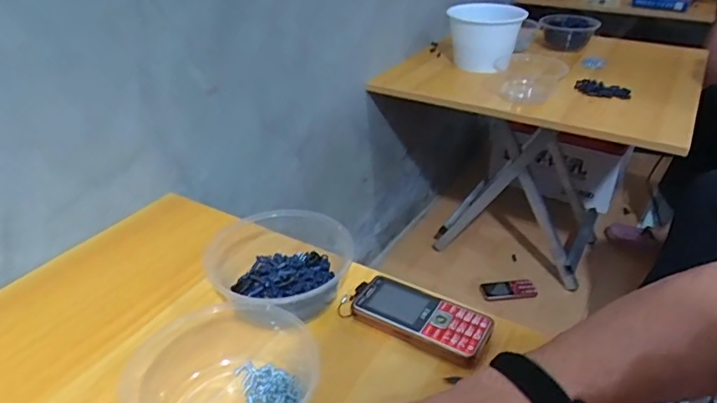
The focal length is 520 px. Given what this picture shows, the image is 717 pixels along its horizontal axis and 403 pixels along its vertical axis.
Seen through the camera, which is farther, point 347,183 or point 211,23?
point 347,183

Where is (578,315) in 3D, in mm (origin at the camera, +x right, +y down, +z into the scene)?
(538, 279, 1265)

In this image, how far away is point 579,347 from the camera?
335mm

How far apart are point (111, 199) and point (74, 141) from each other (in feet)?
0.298

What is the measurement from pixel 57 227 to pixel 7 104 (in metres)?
0.148

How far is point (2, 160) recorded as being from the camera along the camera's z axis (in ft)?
1.748

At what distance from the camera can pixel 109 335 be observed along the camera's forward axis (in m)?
0.513

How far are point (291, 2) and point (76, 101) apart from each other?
0.409 metres

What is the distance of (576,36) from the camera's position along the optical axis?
4.014ft

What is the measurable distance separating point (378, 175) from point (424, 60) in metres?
0.296

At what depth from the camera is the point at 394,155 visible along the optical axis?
1338 mm

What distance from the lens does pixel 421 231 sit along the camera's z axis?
62.40 inches

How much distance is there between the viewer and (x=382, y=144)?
1.254 meters

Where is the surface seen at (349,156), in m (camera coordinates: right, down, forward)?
(-0.019, -0.098, 1.132)

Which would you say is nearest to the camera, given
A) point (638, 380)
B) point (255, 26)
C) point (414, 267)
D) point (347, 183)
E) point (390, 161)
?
point (638, 380)

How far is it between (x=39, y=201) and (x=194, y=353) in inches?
10.41

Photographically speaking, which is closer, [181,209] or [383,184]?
[181,209]

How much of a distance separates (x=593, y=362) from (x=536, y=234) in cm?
121.8

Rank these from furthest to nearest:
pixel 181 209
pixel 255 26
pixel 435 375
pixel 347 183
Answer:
1. pixel 347 183
2. pixel 255 26
3. pixel 181 209
4. pixel 435 375

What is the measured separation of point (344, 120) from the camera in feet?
3.526

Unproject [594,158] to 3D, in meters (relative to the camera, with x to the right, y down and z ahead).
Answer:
(0.683, -0.125, 1.499)

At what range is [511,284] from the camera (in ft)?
4.231

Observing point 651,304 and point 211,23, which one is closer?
point 651,304
